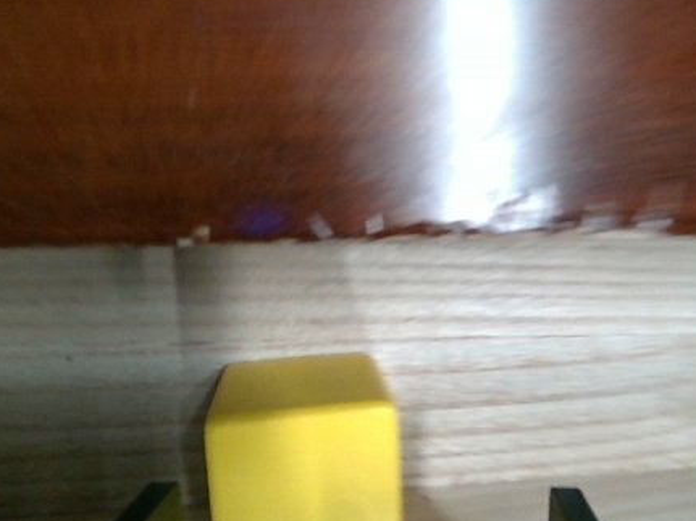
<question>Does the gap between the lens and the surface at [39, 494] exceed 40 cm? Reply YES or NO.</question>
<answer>NO</answer>
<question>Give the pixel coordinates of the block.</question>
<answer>[306, 466]</answer>
